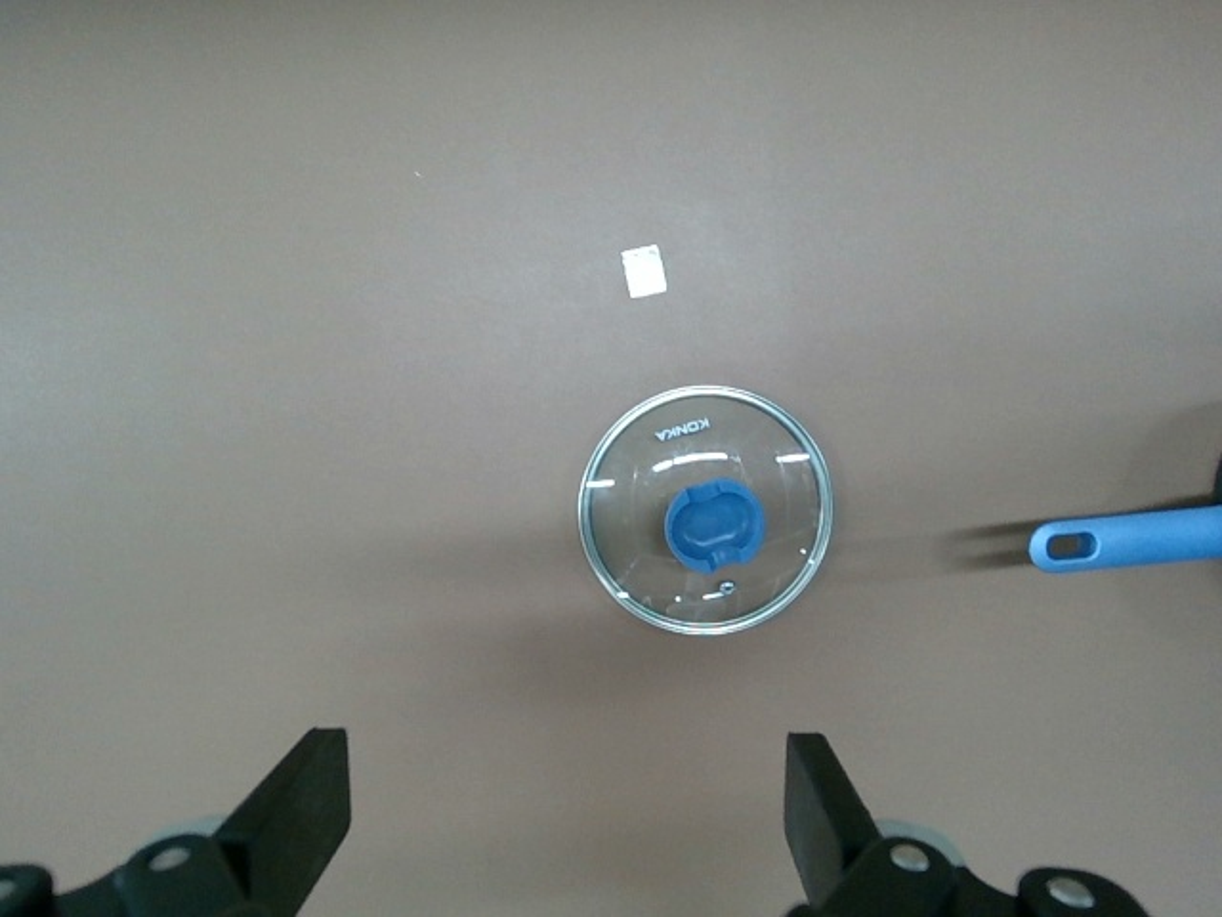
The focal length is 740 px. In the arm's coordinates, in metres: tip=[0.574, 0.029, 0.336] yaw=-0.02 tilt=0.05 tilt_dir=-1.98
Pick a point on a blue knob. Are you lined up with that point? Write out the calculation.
Blue knob: at (715, 516)
Where the gripper would land: (612, 489)
Gap right in the picture ≈ 0.064 m
Gap up in the picture ≈ -0.010 m
Picture right, in the arm's axes = (cos(yaw), sin(yaw)) = (cos(-0.02), sin(-0.02)) = (1.000, -0.020)
Picture up, in the arm's axes = (-sin(yaw), cos(yaw)) = (0.020, 1.000)
Move = gap right × picture right + gap up × picture up = 0.064 × (1.000, -0.020) + (-0.010) × (0.020, 1.000) = (0.064, -0.011) m
Goal = tip + move = (0.574, 0.029) + (0.064, -0.011) = (0.638, 0.018) m
Distance to move = √(0.064² + (-0.011)²) = 0.065 m
Lined up (within 0.02 m)? 0.065 ≥ 0.02, so no
